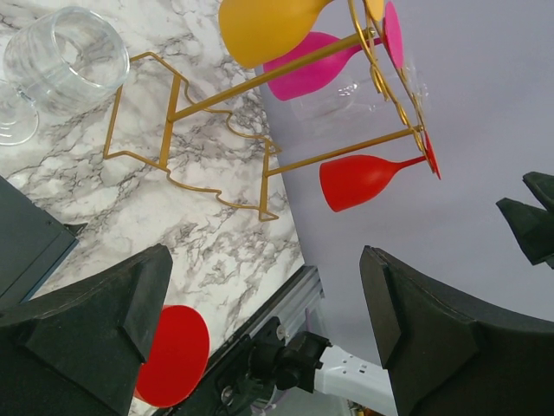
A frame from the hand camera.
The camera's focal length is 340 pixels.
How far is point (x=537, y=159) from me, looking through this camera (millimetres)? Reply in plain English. Point (x=537, y=159) sits 573 mm from the camera.
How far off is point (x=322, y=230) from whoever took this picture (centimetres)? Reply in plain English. Relative to the camera, point (x=322, y=230) sits at a depth of 82.5 cm.
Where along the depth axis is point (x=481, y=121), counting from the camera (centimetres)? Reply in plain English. Looking through the camera, point (x=481, y=121) is about 59.7 cm away.
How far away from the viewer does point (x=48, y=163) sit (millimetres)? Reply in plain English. In this image, the depth of point (x=48, y=163) is roughly 378 mm.
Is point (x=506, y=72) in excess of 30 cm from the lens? Yes.
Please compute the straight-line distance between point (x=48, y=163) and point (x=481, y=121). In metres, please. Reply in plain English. The segment joining point (x=48, y=163) and point (x=481, y=121) has a length of 0.666 m.
